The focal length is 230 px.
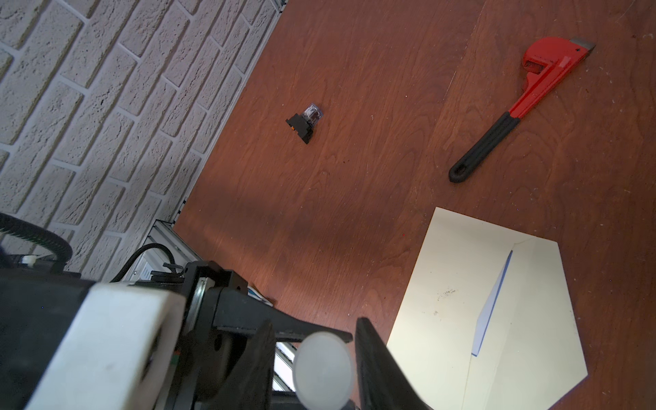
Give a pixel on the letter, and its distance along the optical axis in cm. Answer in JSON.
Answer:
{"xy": [491, 305], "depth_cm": 27.1}

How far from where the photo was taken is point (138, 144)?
564 mm

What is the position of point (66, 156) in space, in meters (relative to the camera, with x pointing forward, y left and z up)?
(0.471, 0.507, 0.083)

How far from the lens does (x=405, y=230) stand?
0.341 metres

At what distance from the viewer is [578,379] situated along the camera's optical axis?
225 mm

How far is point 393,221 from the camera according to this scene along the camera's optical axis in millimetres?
353

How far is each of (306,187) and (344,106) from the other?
172mm

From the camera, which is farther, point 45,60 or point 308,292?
point 45,60

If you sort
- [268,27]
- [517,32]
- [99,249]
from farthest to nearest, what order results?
[268,27] → [99,249] → [517,32]

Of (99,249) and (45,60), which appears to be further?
(99,249)

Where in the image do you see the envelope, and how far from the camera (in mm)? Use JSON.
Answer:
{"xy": [461, 301], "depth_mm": 285}

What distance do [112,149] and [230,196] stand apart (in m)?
0.283

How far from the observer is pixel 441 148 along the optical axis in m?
0.352

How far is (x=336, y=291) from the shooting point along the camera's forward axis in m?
0.361

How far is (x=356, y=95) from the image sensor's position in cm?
45.7

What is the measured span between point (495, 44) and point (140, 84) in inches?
27.80

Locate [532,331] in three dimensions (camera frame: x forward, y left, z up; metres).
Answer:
(0.249, -0.237, -0.133)

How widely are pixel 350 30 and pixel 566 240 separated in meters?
0.524

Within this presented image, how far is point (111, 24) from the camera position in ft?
1.521
